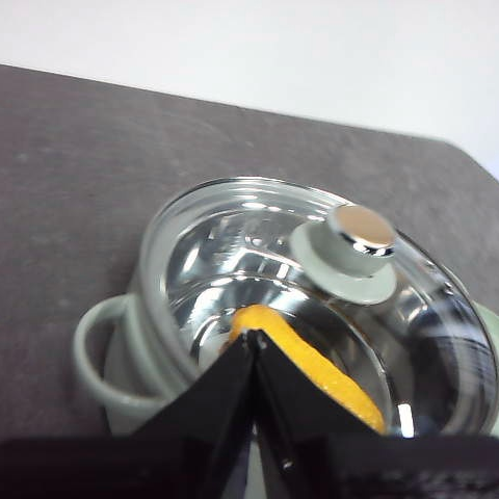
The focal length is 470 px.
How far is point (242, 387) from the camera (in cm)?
10.2
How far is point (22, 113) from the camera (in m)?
0.589
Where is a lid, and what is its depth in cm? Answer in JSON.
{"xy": [297, 250], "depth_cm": 28.3}
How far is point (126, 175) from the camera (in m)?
0.569
